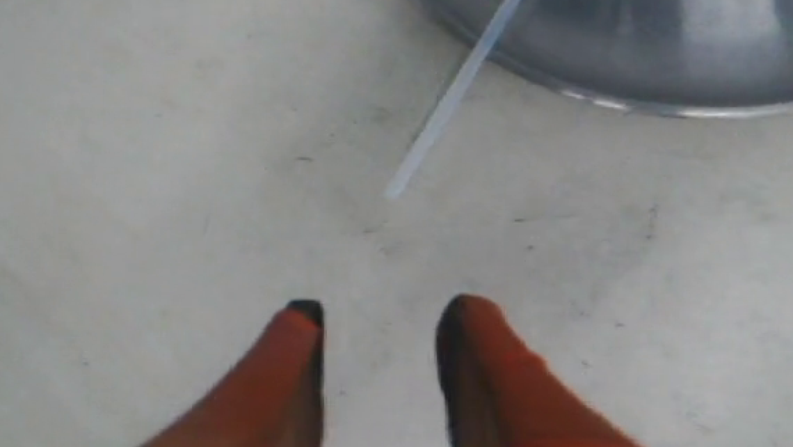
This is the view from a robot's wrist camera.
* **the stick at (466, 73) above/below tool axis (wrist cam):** 1.5 centimeters up.
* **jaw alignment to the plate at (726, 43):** 11.4 centimeters right; 3.0 centimeters up.
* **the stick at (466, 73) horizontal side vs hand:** Right.
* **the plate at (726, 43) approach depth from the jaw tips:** 12.7 centimeters.
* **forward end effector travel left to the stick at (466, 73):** 15.2 centimeters.
